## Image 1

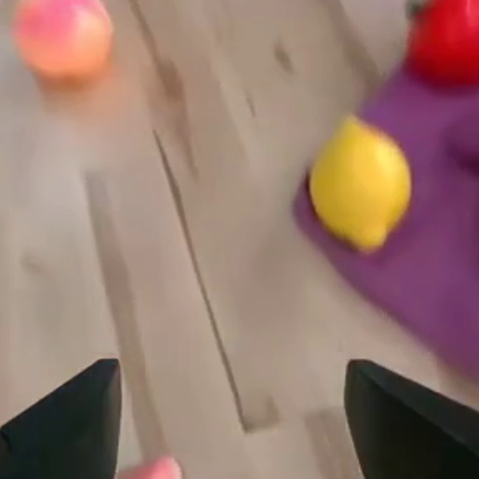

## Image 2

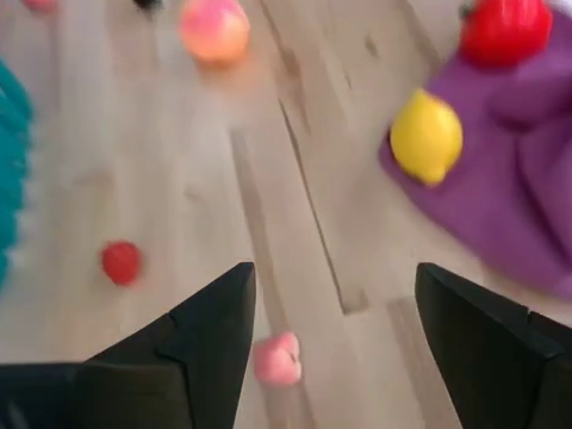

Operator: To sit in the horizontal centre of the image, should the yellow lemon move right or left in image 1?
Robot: left
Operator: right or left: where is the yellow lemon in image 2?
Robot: right
